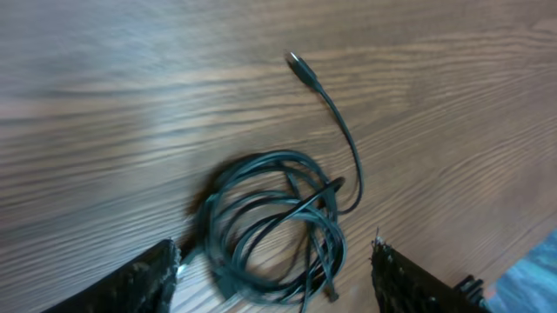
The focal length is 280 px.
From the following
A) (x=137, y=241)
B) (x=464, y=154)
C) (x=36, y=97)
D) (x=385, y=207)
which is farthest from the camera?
(x=464, y=154)

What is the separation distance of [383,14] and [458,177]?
249mm

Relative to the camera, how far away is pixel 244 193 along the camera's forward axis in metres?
0.232

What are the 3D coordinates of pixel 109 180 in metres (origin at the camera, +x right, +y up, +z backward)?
(-0.111, -0.015, -0.183)

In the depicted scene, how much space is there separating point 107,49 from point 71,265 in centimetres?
13.9

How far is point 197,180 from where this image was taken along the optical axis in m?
0.212

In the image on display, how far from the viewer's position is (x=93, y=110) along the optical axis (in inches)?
6.81

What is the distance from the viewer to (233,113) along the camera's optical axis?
217mm

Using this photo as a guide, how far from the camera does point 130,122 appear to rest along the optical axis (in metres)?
0.184

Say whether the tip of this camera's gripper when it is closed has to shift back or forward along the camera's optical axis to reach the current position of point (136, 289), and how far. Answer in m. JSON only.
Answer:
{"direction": "back", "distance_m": 0.024}

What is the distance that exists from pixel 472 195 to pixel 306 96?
0.327 m

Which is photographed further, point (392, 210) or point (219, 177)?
point (392, 210)

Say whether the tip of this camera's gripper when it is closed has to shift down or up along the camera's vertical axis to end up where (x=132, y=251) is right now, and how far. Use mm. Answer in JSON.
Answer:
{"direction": "down", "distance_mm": 33}

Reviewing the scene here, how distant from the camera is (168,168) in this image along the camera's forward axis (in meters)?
0.200

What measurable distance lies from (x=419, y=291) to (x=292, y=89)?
7.63 inches

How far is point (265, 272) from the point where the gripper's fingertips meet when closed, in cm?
17.6

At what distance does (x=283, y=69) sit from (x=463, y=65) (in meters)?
0.262

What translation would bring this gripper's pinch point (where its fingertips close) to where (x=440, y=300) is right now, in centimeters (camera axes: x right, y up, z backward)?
(3.6, 0.3, 3.4)

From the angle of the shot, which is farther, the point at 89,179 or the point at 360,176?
the point at 360,176

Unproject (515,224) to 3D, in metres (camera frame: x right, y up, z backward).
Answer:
(0.426, -0.122, -0.504)

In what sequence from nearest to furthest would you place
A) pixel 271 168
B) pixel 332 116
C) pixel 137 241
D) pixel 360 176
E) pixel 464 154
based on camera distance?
pixel 137 241 → pixel 271 168 → pixel 332 116 → pixel 360 176 → pixel 464 154

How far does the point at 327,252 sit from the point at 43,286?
0.696ft

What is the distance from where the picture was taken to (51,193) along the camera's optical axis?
6.66 inches

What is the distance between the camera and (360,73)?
272 millimetres

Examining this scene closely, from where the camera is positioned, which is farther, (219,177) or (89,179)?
(219,177)

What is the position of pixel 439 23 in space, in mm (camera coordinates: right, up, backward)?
(180, 151, -316)

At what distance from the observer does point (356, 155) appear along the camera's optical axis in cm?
28.5
